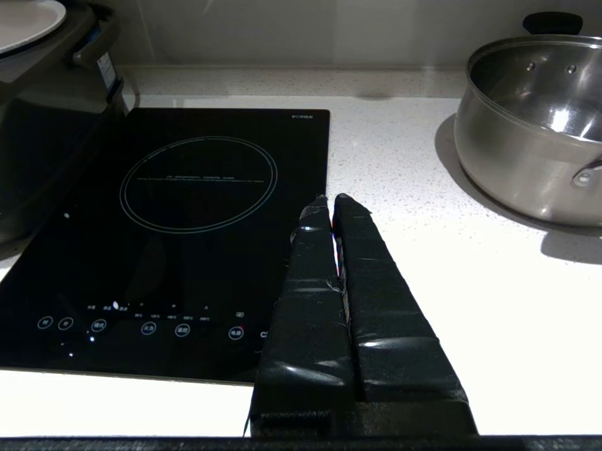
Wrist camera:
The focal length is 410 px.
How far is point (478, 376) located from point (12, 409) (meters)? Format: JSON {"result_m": 0.376}
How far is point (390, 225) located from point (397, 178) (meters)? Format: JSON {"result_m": 0.085}
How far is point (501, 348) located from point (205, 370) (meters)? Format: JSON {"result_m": 0.255}
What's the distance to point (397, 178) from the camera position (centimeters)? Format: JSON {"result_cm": 50.8}
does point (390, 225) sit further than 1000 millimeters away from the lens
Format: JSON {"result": false}
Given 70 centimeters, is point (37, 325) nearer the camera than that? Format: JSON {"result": true}
